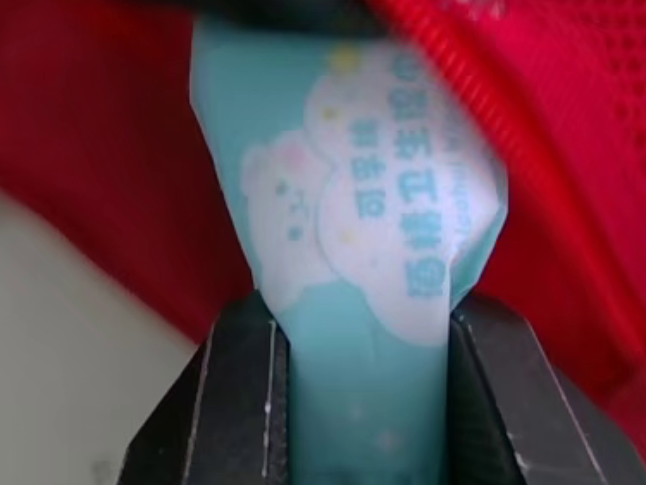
range to the teal packet at (x=390, y=184): 73 mm
estimated 3D distance, point (x=157, y=460) to the teal packet at (x=390, y=184): 37 mm
camera-to-point (x=419, y=401) distance: 70 mm
